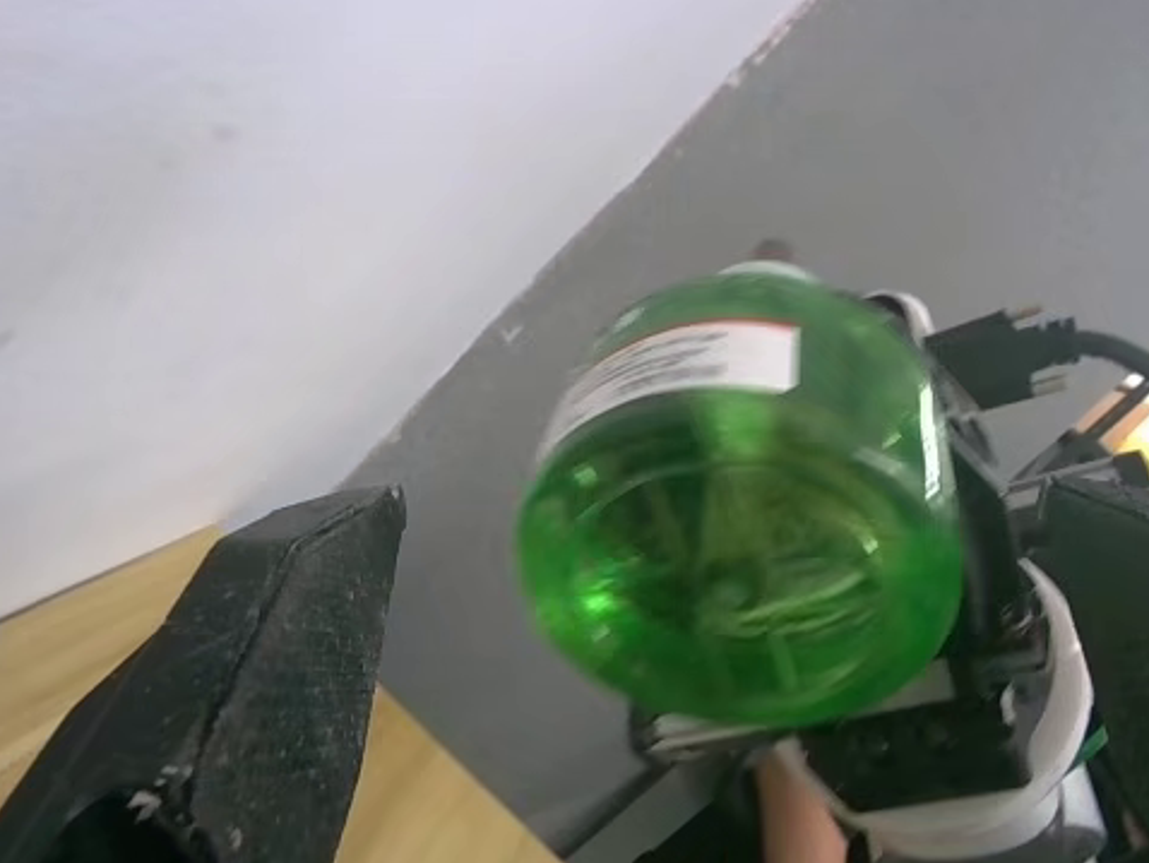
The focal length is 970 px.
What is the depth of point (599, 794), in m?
0.886
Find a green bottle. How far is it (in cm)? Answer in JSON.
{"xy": [739, 544], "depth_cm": 12.4}
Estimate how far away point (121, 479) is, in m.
0.383
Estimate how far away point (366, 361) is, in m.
0.537
